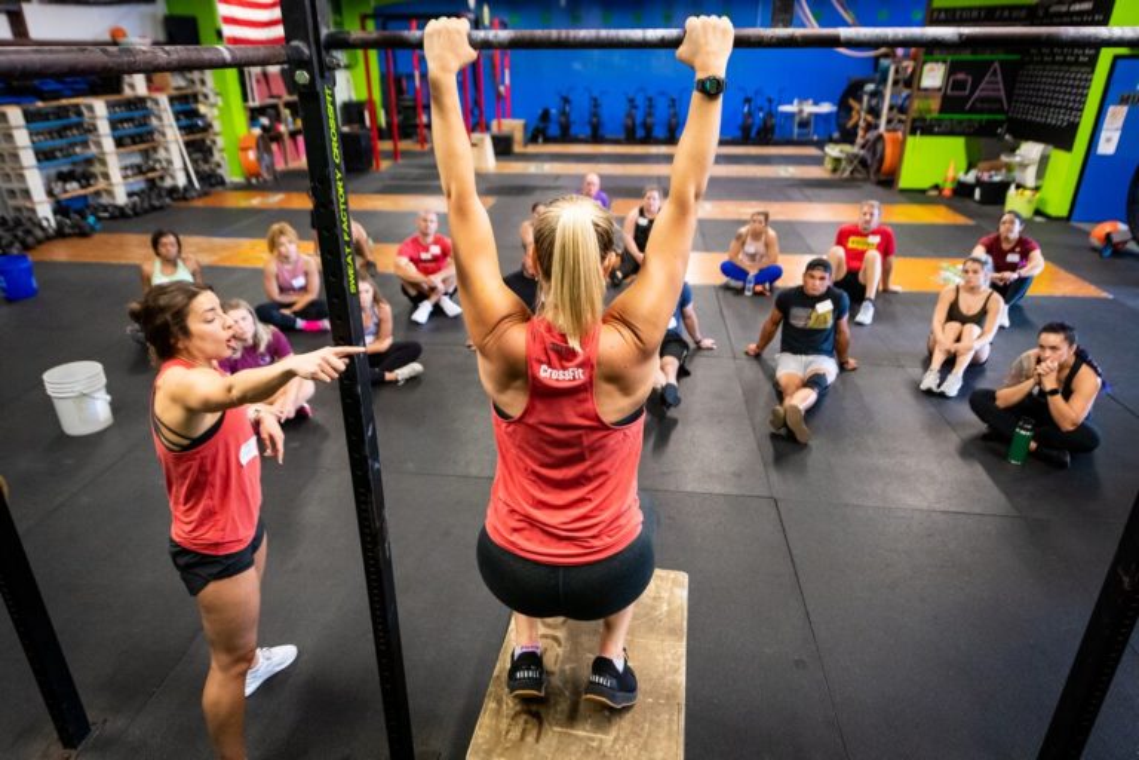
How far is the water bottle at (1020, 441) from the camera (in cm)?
421.1
